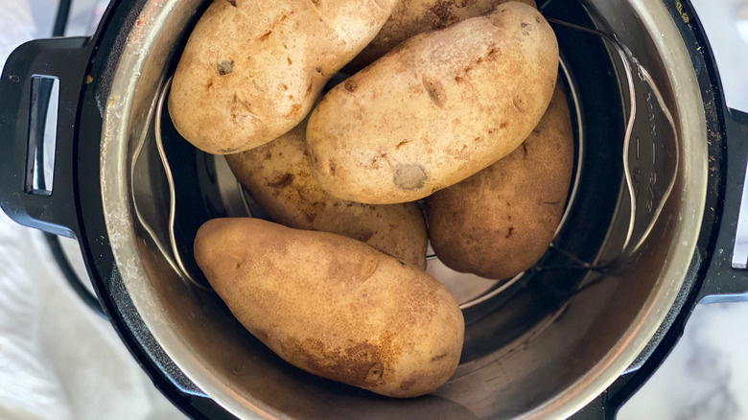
1. What's the z-distance of the russet potato at pixel (335, 305) from the camera? Use millimeters.
307 mm.
